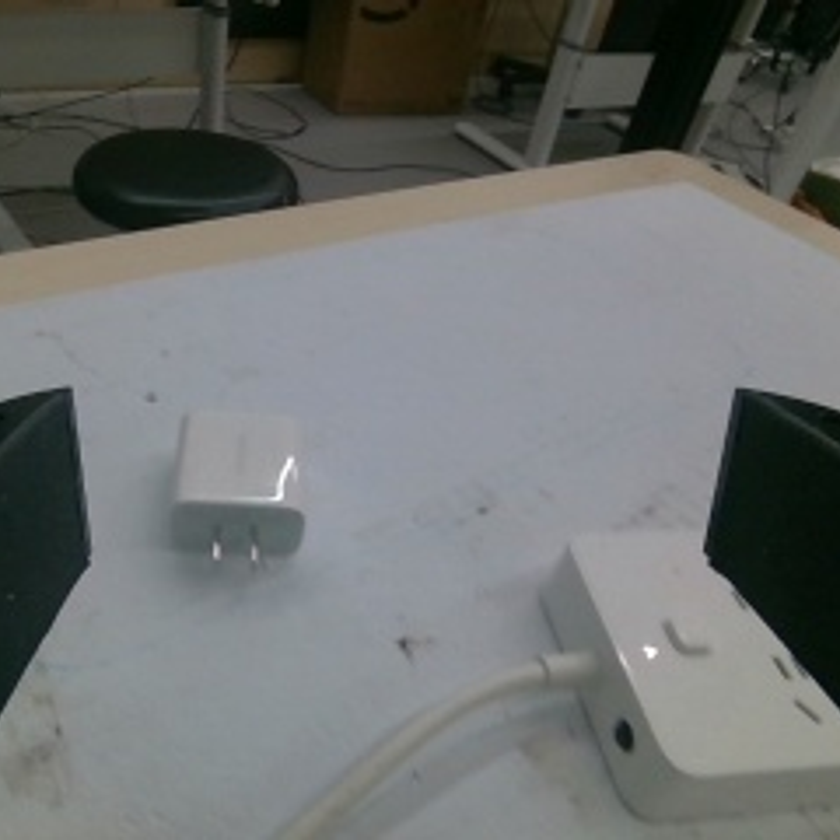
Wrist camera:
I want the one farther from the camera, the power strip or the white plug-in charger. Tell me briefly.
the white plug-in charger

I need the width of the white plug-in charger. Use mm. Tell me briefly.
Approximately 42 mm.

